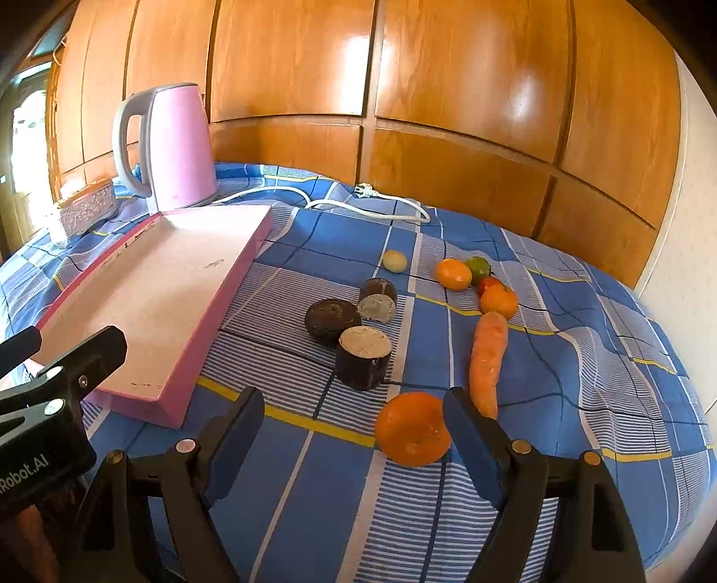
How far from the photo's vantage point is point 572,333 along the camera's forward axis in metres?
0.215

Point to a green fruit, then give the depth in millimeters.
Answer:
(479,267), 288 millimeters

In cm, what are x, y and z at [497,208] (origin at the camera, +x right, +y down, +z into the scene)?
(29.0, -21.0, 47.2)

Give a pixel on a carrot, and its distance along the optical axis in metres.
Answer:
(488, 358), 0.179 metres

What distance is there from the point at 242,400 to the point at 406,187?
51.3 cm

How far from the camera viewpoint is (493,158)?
416 millimetres

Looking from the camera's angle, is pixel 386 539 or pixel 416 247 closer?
pixel 386 539

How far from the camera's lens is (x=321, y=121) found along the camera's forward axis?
448 mm

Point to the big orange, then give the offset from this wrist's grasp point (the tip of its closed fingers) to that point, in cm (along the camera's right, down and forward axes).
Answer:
(413, 429), offset (2.8, 1.8, -0.9)

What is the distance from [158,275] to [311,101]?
1.428 feet

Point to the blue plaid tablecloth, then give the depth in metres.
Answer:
(583, 314), 0.251 metres

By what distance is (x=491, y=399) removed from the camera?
0.158 m

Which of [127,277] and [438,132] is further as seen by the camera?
[438,132]

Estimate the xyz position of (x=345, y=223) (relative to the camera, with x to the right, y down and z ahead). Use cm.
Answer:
(-1.0, -12.0, 35.5)

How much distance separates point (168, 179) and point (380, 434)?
47.3cm

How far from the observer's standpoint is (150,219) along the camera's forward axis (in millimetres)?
293

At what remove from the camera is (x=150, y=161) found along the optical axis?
0.307 metres

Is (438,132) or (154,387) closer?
(154,387)

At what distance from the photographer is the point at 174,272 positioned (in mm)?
247

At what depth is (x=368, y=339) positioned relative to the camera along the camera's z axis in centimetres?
17.6

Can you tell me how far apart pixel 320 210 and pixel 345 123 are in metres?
0.232
